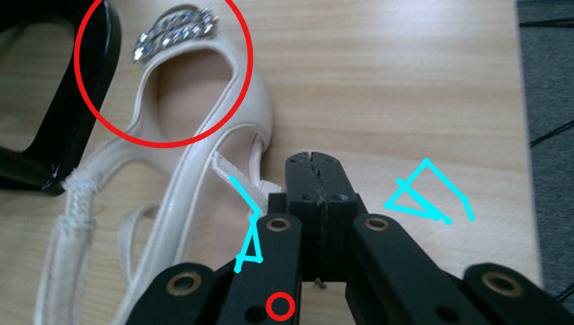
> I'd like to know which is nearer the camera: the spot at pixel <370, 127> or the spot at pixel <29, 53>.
spot at pixel <370, 127>
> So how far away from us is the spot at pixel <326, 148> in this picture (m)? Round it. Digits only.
0.18
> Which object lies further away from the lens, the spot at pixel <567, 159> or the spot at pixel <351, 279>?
spot at pixel <567, 159>
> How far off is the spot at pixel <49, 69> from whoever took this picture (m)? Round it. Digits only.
0.28
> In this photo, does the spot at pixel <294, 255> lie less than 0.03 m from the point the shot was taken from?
no
